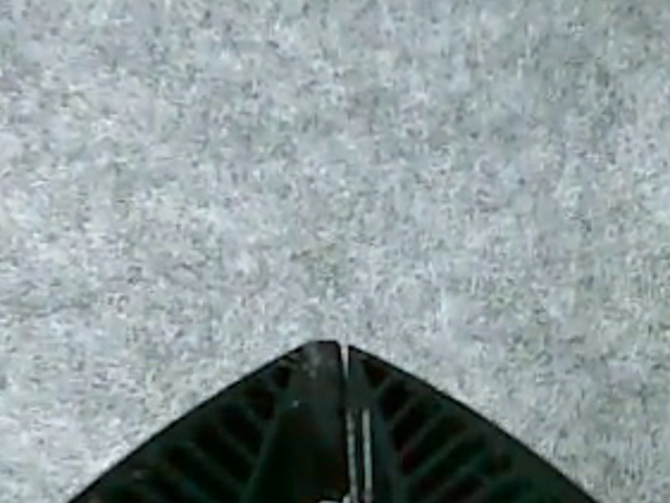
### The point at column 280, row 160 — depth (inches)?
8.1 inches

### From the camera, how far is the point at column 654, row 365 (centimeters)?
21.3 centimeters

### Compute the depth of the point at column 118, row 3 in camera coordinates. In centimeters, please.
19.8 centimeters

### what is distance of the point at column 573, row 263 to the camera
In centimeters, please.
20.7 centimeters

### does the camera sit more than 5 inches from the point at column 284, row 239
yes

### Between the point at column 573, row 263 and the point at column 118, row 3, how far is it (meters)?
0.098 meters

